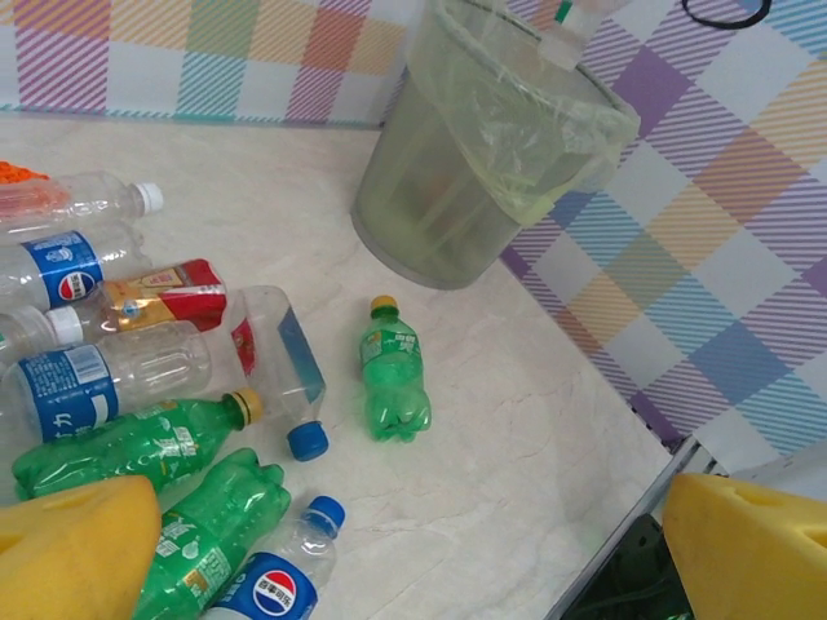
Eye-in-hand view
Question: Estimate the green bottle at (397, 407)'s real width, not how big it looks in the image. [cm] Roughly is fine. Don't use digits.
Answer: six centimetres

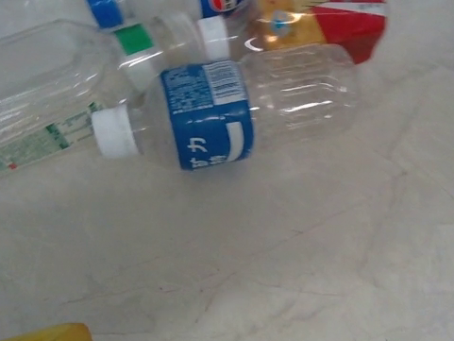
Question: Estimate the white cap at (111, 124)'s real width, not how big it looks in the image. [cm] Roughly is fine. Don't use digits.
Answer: two centimetres

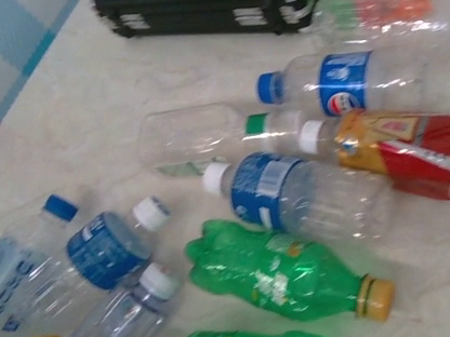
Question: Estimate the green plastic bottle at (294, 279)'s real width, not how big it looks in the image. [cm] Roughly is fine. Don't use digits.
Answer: five centimetres

